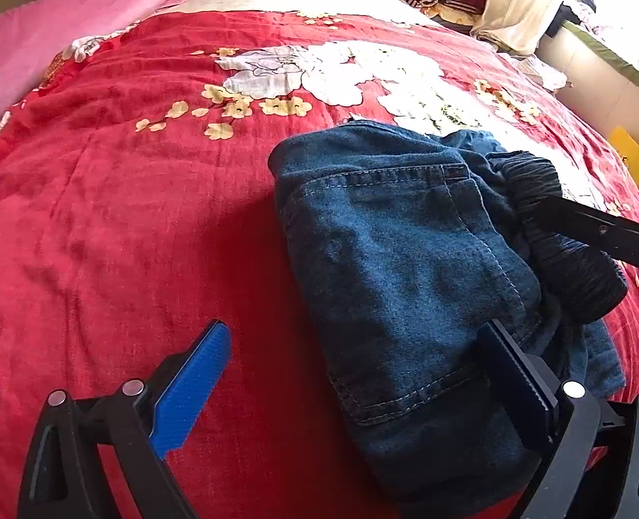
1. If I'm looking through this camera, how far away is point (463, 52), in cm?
Roughly 42.7 cm.
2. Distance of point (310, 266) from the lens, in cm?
Roughly 12.1 cm.
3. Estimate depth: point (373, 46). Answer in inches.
Roughly 13.7 in.
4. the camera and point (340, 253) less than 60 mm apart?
No.
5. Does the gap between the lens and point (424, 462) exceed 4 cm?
Yes.
